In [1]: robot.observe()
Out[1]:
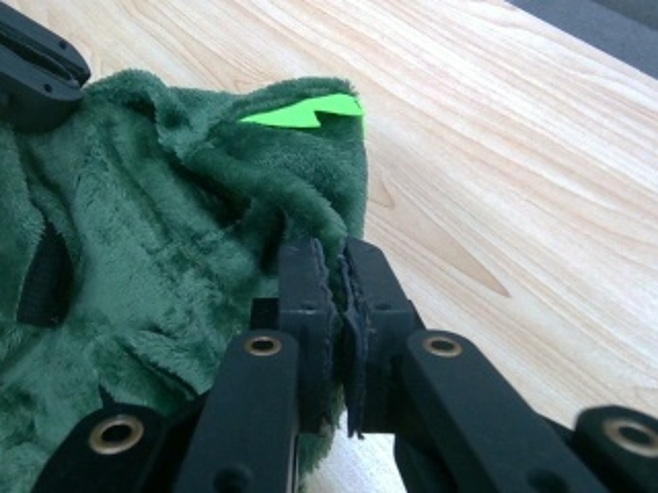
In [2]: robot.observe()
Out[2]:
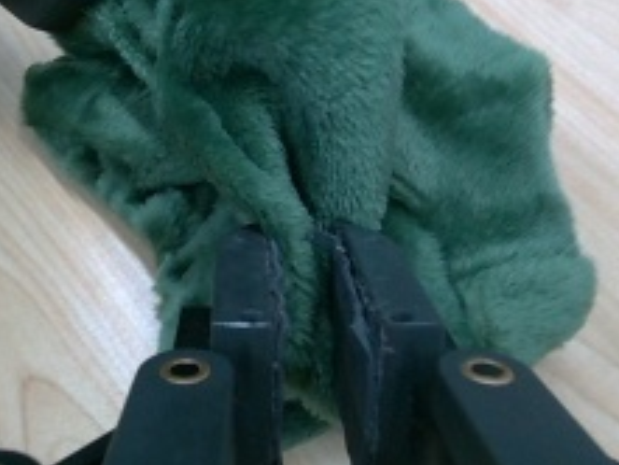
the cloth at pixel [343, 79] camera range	0.11 m
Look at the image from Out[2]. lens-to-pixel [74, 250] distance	0.18 m
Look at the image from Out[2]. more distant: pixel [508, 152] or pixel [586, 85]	pixel [586, 85]
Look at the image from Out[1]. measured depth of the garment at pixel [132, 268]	0.12 m
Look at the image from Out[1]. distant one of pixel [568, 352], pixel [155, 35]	pixel [155, 35]
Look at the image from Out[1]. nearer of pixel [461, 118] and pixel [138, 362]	pixel [138, 362]
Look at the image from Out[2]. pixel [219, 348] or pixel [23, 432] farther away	pixel [23, 432]
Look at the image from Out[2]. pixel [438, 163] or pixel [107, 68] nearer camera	pixel [438, 163]
